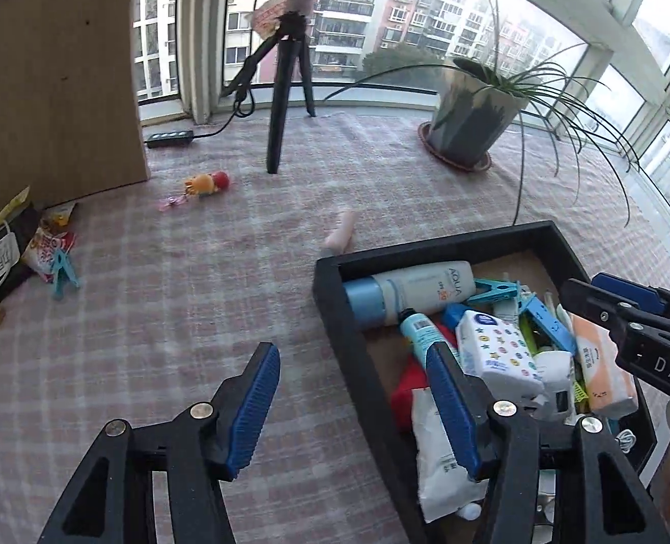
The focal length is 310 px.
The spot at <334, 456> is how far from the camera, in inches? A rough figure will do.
~8 in
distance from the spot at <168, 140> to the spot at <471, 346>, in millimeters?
~417 mm
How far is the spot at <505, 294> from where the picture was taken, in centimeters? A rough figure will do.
~28 cm
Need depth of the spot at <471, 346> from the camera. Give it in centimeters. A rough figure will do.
~20 cm
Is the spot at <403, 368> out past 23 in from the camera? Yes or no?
No
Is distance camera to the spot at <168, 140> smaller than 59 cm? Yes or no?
Yes
